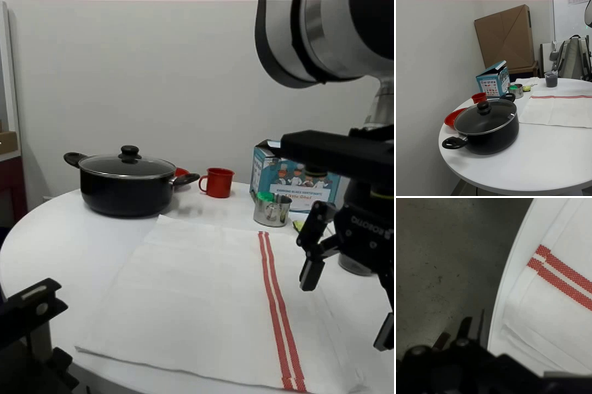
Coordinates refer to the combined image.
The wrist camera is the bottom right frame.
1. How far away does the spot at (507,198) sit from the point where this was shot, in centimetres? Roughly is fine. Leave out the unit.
91
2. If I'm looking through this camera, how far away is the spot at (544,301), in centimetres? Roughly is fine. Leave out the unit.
25
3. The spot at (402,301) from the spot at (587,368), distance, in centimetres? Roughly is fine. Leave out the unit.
89
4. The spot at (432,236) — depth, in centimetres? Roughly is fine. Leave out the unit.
96
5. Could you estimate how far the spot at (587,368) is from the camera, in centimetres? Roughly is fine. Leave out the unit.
26
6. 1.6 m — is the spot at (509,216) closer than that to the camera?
yep
